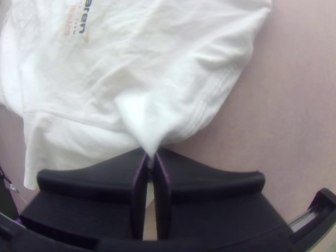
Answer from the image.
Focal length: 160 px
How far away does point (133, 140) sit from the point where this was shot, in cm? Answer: approximately 11.9 centimeters
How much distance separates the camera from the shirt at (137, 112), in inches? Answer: approximately 4.4 inches
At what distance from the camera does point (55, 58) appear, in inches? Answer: approximately 5.5 inches
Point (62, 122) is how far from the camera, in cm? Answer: approximately 12.7 centimeters
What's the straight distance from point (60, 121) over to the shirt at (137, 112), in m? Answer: approximately 0.081 meters
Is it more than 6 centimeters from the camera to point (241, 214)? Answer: no
